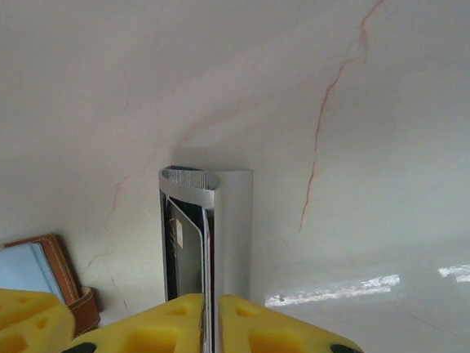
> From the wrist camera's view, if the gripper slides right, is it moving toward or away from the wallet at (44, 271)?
away from
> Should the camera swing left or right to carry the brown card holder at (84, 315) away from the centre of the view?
right
